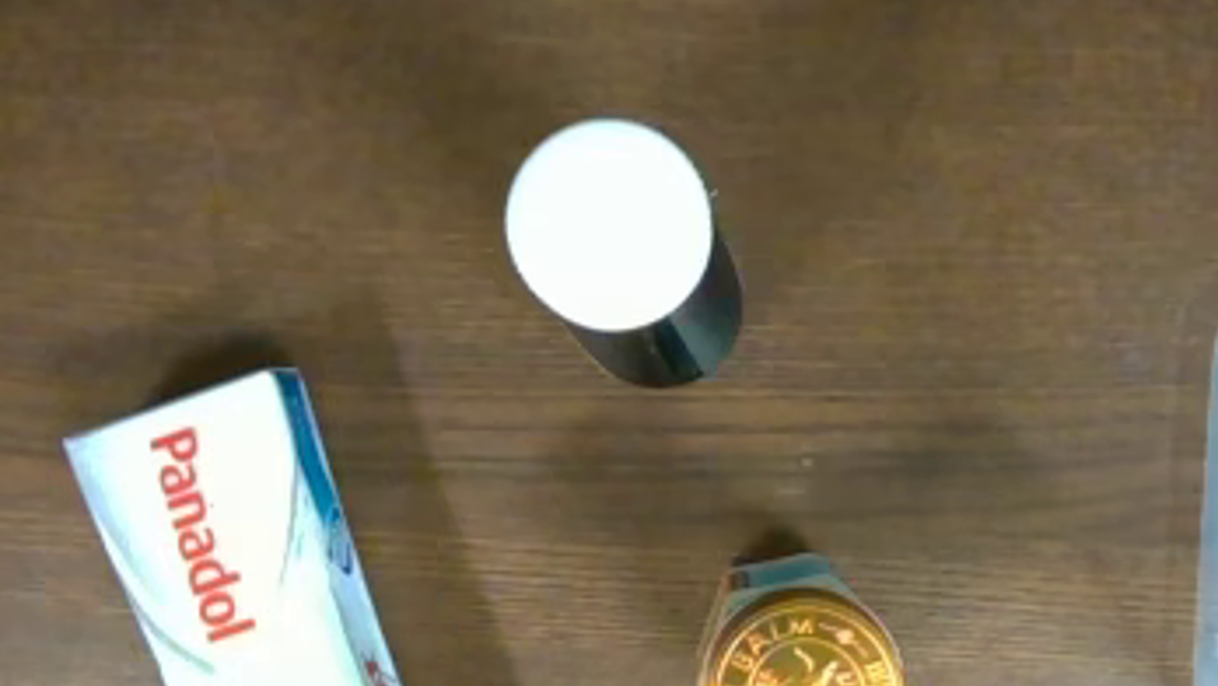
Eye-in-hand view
Using pixel coordinates with the origin at the top-left corner, does the gold-lidded jar have a smaller x value than the white cap @ <610, 222>?
no

Which side of the gold-lidded jar is the inner side, facing the white cap @ <610, 222>, in the image, left or right?
left

Sorting the white cap @ <610, 222> and the gold-lidded jar by pixel row counted from the top, smallest first, which ends up first in the list: the white cap @ <610, 222> or the gold-lidded jar?
the white cap

